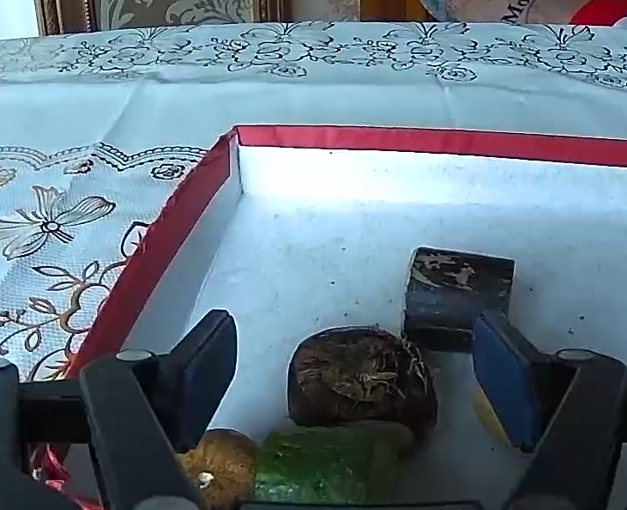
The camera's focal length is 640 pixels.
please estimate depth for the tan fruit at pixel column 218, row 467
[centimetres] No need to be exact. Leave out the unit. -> 15
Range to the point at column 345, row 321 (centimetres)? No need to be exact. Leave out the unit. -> 23
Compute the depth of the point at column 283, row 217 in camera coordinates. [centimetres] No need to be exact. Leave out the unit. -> 28
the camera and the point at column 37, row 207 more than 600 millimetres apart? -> no
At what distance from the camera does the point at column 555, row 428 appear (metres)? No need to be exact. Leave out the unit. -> 0.08
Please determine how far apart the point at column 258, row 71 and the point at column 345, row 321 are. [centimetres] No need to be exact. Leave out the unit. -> 26
